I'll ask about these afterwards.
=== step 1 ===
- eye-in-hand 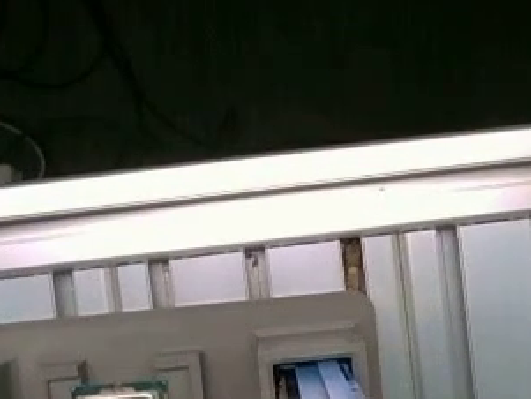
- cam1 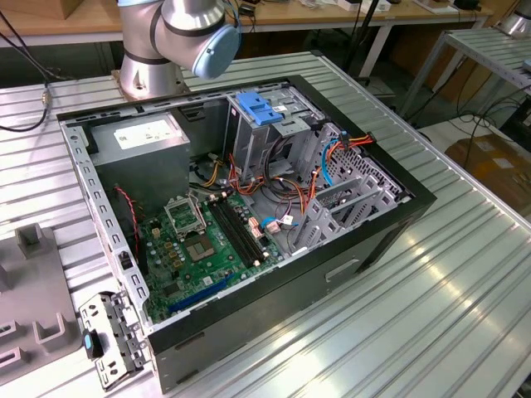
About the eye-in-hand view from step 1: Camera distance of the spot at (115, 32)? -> 113.7 centimetres.
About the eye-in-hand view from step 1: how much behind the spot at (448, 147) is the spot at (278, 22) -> 84.3 centimetres.
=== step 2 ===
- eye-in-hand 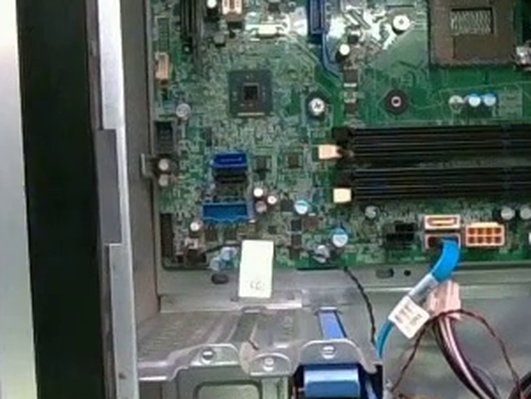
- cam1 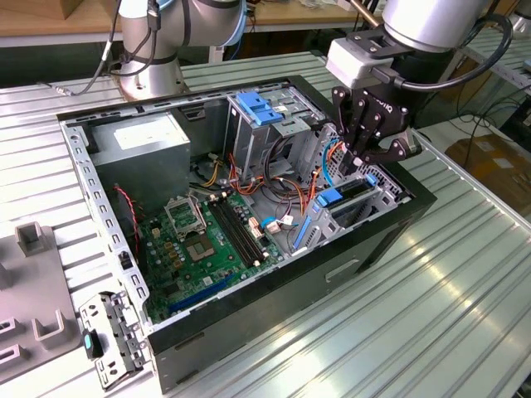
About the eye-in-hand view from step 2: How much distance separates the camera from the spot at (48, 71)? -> 19.4 centimetres.
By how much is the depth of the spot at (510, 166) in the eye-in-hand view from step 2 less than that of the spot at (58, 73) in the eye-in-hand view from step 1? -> 80.4 centimetres.
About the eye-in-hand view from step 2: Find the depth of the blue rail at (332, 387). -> 19.9 centimetres.
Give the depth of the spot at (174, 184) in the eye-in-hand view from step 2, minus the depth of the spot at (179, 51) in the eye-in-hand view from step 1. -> -78.5 centimetres.
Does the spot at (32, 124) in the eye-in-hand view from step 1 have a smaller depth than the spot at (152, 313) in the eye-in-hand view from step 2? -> Nope.
